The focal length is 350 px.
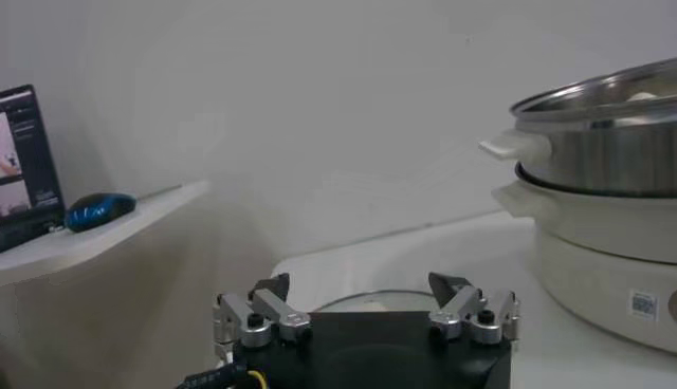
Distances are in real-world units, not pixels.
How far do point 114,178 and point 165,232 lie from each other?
0.149 meters

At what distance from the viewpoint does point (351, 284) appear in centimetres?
54.9

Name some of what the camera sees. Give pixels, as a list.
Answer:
- cover (381,303)

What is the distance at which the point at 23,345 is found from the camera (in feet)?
2.772

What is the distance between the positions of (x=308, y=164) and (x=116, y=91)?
39.5cm

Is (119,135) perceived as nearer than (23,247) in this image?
No

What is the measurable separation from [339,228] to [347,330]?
542 millimetres

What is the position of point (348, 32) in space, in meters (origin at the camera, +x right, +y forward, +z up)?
(0.012, 0.607, 0.290)

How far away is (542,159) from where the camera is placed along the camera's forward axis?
0.324 metres

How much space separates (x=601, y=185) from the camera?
0.927 feet

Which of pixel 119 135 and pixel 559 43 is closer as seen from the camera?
pixel 559 43

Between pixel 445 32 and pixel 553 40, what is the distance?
0.599 ft

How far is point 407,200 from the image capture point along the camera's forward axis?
26.74 inches

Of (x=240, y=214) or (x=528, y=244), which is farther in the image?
(x=240, y=214)

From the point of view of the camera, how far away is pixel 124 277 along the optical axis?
30.54 inches

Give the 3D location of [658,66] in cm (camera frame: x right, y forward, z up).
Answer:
(38.4, 41.8, 16.0)

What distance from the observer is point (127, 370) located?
2.765 feet

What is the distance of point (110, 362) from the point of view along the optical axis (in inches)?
33.07
